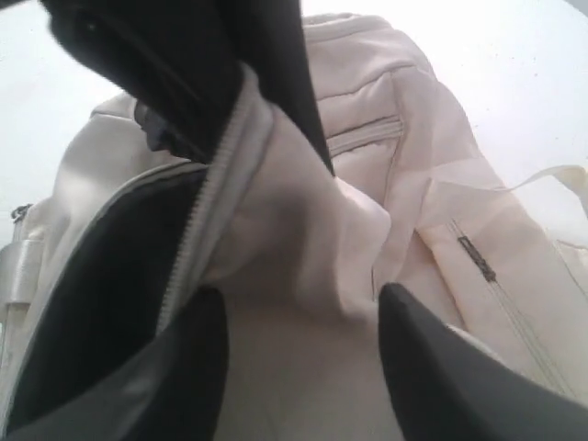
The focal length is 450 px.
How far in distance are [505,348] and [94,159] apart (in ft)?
0.970

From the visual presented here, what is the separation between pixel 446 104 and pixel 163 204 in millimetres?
240

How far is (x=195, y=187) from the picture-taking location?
0.972ft

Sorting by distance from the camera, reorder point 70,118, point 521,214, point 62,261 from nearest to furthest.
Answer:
point 62,261, point 521,214, point 70,118

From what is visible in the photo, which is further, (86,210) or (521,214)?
(521,214)

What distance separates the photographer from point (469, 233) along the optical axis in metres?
0.356

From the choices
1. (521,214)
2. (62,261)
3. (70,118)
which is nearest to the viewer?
(62,261)

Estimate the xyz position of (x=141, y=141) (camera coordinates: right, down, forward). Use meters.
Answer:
(-0.092, -0.036, 0.274)

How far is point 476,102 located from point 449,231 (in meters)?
0.206

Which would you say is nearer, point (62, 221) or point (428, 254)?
point (62, 221)

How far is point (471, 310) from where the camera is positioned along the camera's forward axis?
0.335m

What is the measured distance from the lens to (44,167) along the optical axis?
0.493 m

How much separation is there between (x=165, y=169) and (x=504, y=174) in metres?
0.321

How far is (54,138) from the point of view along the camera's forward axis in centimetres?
51.9

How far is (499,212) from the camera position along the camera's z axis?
1.167ft

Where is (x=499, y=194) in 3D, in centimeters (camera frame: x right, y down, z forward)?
(16.4, -0.6, 36.2)

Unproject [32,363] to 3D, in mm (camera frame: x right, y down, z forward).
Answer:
(-123, 76, 215)

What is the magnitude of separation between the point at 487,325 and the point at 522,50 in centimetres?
37.0

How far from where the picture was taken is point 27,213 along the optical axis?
0.280m

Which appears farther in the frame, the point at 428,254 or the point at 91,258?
the point at 428,254

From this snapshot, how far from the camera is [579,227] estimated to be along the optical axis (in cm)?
37.8

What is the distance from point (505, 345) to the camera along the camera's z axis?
315mm

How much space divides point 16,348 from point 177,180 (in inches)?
4.89
